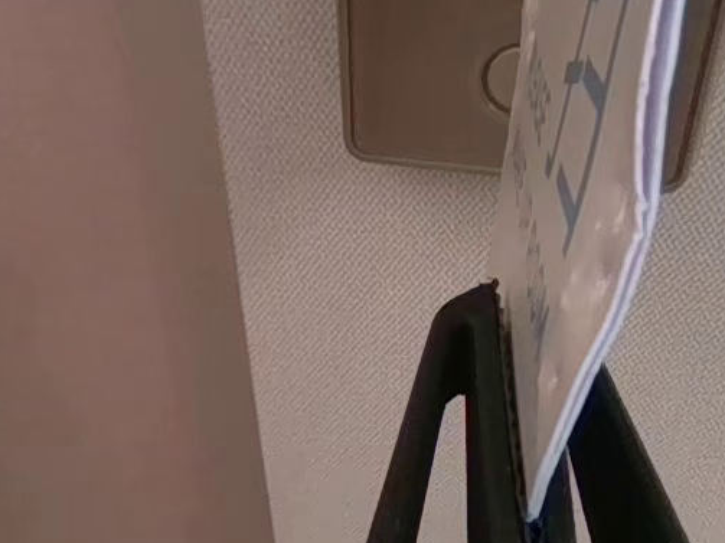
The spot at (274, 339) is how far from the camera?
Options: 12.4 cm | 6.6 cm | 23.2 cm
23.2 cm
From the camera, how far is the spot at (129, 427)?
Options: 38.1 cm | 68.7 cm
38.1 cm
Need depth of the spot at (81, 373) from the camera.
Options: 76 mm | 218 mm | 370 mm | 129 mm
370 mm
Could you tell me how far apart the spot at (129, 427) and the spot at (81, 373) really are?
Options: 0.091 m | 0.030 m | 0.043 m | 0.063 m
0.030 m
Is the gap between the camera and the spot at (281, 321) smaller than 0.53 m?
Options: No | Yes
Yes
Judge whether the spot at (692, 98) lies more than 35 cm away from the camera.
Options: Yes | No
No
